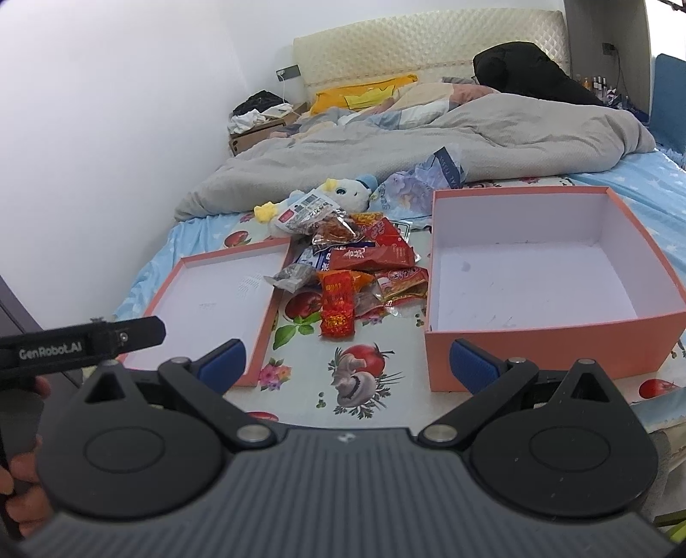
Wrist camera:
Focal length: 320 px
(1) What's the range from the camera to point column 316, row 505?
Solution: 3.8 cm.
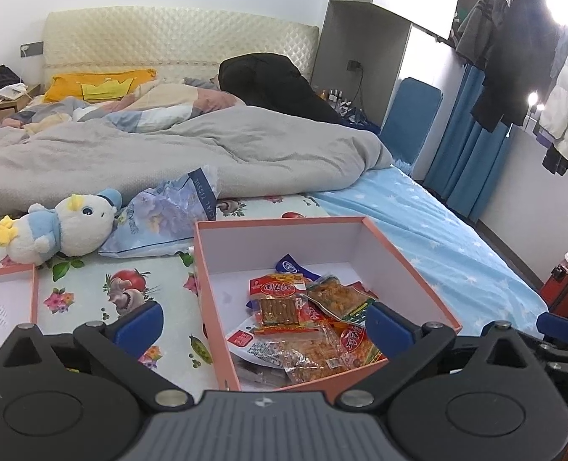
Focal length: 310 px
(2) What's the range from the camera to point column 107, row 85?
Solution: 135.7 cm.
